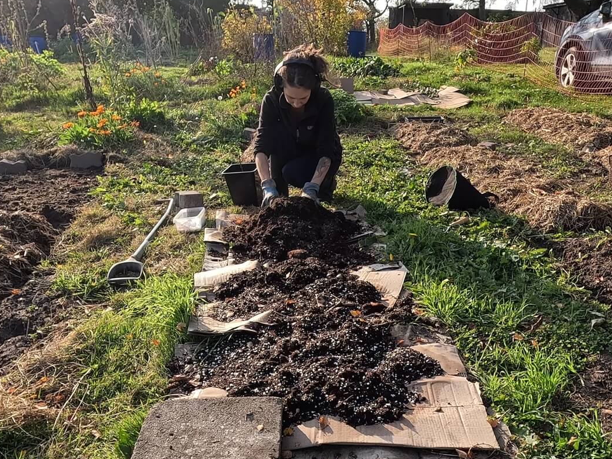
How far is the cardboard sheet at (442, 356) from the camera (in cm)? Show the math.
Edge pixels: (421, 344), (464, 376)
Actual span ≈ 25.5 cm
Span in the image = √((464 - 421)² + (376 - 344)²) = 54 px
Focal length ≈ 520 px
Distance = focal length × actual span / span in the image = 520 × 25.5 / 54 = 245.6 cm
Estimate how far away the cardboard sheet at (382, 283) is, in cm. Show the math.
Edge pixels: (357, 269), (395, 302)
Actual span ≈ 30.9 cm
Span in the image = √((395 - 357)² + (302 - 269)²) = 50 px
Distance = focal length × actual span / span in the image = 520 × 30.9 / 50 = 321.4 cm
